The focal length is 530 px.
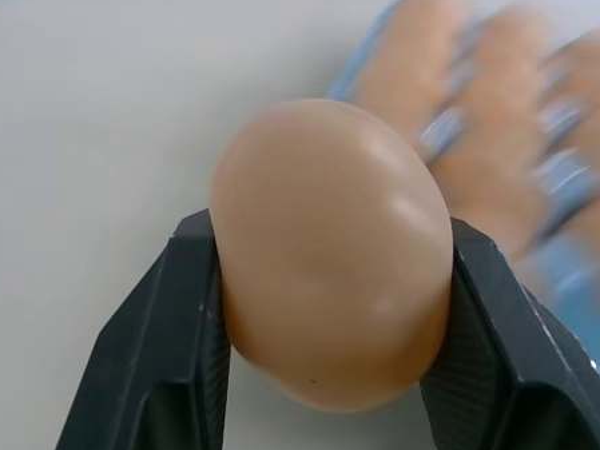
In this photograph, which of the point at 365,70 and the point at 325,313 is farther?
the point at 365,70

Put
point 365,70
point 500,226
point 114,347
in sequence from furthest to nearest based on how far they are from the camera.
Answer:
point 365,70
point 500,226
point 114,347

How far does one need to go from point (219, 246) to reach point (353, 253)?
2.0cm

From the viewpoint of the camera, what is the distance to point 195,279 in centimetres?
7.1

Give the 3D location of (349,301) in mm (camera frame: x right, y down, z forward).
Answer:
(6, 10, 70)

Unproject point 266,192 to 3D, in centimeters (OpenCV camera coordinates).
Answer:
(-0.5, -0.5, 7.4)

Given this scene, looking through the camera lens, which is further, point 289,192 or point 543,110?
point 543,110

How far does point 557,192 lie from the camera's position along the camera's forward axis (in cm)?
18.2

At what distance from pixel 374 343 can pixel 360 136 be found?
0.096ft

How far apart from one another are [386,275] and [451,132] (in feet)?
0.432

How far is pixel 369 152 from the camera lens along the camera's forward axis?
7.5 centimetres

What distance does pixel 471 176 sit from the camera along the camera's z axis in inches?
6.61

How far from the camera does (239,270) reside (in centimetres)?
7.4

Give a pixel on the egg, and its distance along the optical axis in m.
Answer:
[328, 242], 0.071 m

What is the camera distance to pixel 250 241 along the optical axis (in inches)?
2.90

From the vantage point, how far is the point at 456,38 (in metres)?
0.239

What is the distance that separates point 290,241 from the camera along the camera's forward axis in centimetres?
7.2
